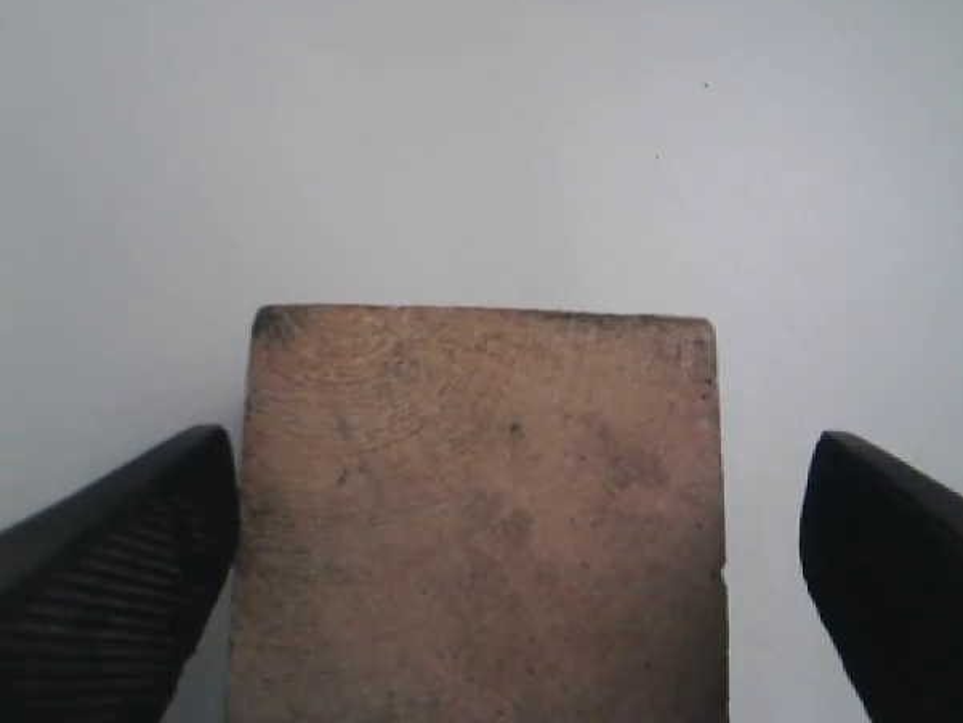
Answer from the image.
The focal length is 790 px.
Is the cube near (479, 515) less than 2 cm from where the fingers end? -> Yes.
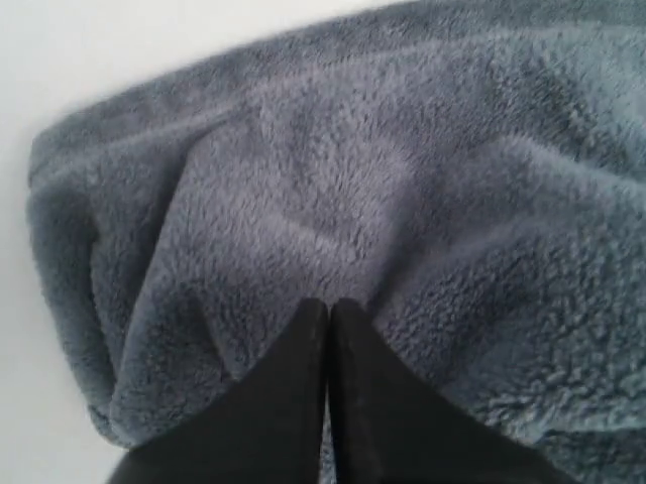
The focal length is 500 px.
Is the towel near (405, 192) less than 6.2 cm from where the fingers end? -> No.
